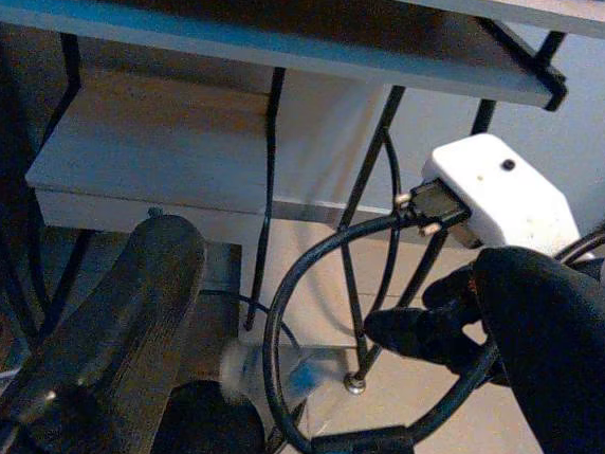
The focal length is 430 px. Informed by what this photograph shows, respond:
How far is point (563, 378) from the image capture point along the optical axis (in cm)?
7.1

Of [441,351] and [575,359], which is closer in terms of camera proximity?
[575,359]

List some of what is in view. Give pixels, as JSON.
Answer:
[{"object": "blurred bottle", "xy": [303, 376]}]

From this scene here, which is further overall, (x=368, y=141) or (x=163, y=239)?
(x=368, y=141)

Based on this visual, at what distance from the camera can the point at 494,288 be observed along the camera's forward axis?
9.5cm

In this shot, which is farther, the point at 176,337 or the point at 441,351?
the point at 441,351

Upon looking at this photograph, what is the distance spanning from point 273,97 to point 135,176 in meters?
0.298

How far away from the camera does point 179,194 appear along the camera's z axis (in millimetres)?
609

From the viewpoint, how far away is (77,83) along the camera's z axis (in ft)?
2.360

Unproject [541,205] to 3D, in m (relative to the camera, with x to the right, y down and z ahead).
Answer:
(0.090, -0.008, 0.162)

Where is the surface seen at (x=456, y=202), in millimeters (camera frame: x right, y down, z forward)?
(57, -9, 159)

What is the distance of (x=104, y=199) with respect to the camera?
576 millimetres

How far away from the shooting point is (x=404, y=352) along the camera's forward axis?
0.212 meters

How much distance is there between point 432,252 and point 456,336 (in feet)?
1.044

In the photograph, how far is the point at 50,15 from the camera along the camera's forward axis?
28.0cm

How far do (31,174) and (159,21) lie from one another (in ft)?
1.242

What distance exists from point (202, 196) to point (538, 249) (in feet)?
1.698

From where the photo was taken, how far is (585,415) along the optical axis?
2.61 inches
